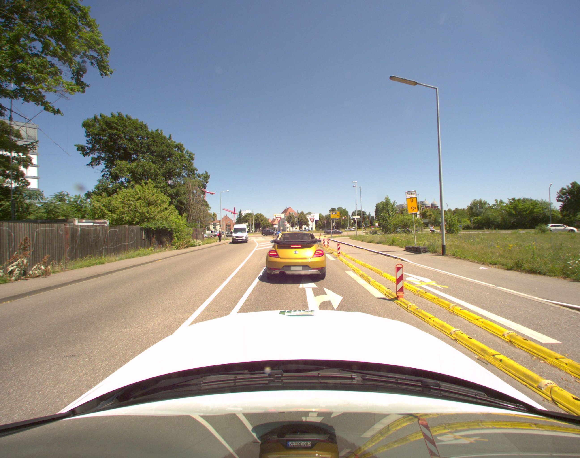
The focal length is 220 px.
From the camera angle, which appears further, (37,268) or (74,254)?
(74,254)

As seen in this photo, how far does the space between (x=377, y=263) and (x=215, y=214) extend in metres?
42.7

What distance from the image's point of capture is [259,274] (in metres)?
7.29

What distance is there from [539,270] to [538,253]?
3461 millimetres

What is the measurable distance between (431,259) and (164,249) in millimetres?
19280

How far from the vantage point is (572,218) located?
50.8 m

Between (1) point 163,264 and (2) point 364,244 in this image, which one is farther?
(2) point 364,244

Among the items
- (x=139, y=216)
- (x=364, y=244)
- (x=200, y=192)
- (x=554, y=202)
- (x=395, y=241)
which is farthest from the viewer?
(x=554, y=202)

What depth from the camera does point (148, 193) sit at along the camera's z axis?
2044 centimetres

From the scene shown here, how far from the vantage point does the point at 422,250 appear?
38.6 ft

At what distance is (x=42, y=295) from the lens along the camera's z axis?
607 centimetres

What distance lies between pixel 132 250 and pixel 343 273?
45.4 feet

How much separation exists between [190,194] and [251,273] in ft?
80.1

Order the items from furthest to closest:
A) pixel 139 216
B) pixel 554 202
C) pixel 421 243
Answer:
pixel 554 202, pixel 139 216, pixel 421 243

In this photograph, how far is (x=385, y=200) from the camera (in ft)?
112

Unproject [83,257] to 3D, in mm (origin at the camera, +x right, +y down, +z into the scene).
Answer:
(-10273, 1457, 10580)

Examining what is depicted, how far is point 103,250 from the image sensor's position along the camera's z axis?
1181 centimetres

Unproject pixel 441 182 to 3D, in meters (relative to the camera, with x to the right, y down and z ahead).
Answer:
(7.33, -2.22, 10.77)

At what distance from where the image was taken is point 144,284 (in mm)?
6860

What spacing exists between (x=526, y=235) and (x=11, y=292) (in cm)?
3825

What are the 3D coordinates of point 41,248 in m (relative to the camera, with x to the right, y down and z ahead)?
(-10.14, 0.83, 8.70)

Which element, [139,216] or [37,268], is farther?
[139,216]

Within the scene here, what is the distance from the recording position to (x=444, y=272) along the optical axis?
24.0 ft
